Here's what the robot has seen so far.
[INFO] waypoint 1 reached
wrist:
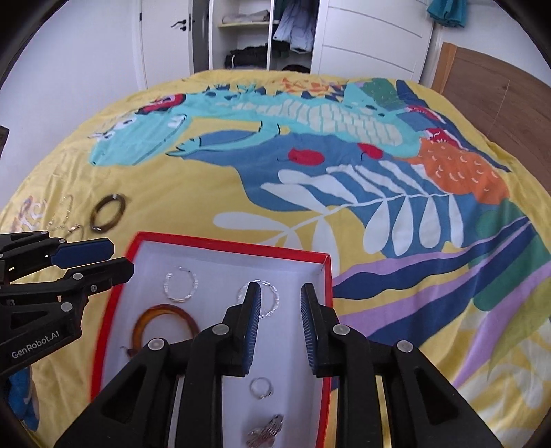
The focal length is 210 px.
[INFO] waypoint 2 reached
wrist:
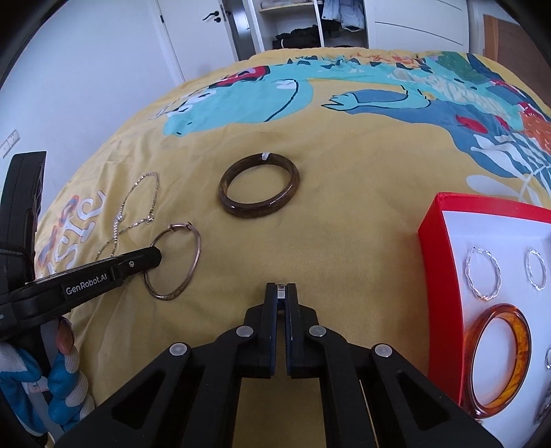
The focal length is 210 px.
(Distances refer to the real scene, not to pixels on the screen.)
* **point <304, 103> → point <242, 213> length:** 22.4 cm.
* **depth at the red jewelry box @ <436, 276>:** 9.2 cm.
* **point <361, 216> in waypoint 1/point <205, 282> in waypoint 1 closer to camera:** Point <205, 282> in waypoint 1.
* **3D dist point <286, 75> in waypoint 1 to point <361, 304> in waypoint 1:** 102.0 cm.
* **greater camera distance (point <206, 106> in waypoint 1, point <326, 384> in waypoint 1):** Point <206, 106> in waypoint 1.
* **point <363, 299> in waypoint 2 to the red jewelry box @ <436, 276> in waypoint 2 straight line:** 4.6 cm.
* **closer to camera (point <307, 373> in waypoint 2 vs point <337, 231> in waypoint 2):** Point <307, 373> in waypoint 2.
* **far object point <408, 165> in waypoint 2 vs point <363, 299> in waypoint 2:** Point <408, 165> in waypoint 2.
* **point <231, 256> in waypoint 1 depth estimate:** 20.7 cm.
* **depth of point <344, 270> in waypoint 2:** 12.5 cm.
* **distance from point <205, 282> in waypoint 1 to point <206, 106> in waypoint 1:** 52.8 cm.
